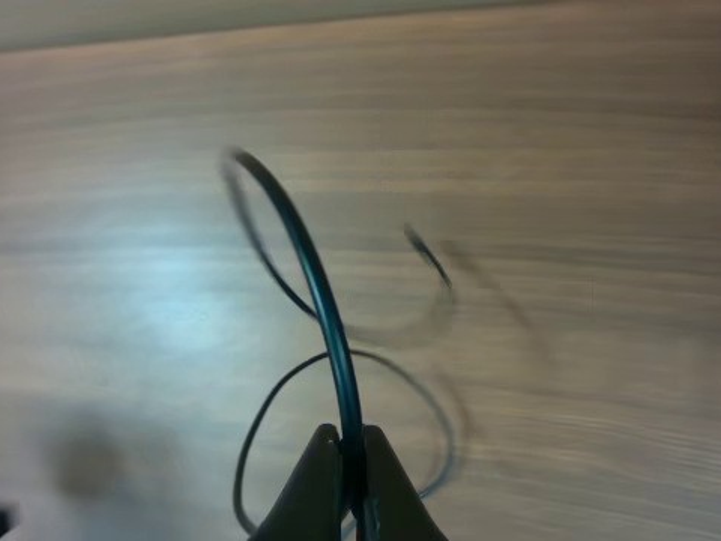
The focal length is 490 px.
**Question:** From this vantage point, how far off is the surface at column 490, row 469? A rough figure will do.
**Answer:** About 36 centimeters.

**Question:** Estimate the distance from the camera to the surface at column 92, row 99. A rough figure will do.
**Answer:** About 52 centimeters.

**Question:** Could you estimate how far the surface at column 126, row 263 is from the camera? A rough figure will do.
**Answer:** About 46 centimeters.

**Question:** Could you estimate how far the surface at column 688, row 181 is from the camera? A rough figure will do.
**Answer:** About 37 centimeters.

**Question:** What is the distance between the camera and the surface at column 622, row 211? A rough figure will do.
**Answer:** About 38 centimeters.

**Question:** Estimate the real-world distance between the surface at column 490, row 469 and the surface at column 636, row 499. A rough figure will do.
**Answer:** About 10 centimeters.

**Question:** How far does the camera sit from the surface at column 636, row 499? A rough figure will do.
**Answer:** About 33 centimeters.

